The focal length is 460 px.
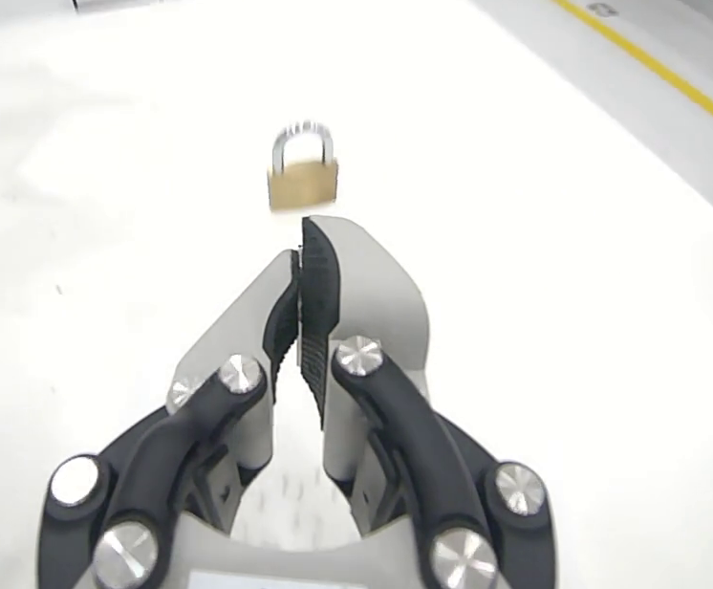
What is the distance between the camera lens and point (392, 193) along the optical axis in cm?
30.9

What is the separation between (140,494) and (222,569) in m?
0.016

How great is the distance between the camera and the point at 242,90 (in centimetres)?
36.4

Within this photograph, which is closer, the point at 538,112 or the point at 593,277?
the point at 593,277

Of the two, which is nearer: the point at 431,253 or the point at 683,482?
the point at 683,482

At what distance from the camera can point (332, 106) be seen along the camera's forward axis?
36.0cm

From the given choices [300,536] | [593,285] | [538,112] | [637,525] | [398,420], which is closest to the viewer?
[398,420]

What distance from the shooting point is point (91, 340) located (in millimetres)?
226

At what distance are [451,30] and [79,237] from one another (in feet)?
1.304

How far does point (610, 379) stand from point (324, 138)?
7.55 inches

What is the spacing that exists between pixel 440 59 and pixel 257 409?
0.416 meters

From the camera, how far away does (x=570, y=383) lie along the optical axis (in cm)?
24.4

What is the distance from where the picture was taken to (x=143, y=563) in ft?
0.183

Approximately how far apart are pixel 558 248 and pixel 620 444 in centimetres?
11.5

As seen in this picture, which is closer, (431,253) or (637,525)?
(637,525)

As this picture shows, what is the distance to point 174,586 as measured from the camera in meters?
0.056

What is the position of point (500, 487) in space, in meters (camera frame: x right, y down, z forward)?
(0.021, 0.028, 0.074)

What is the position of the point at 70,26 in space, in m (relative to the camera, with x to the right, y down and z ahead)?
(-0.304, -0.290, 0.413)

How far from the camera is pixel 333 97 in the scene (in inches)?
14.41

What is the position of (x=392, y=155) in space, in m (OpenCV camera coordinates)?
(0.027, -0.101, 0.330)

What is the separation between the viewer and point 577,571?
7.76 inches

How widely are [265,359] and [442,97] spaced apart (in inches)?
13.82

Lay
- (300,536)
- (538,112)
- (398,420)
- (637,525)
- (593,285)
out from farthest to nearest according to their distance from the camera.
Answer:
(538,112) → (593,285) → (637,525) → (300,536) → (398,420)
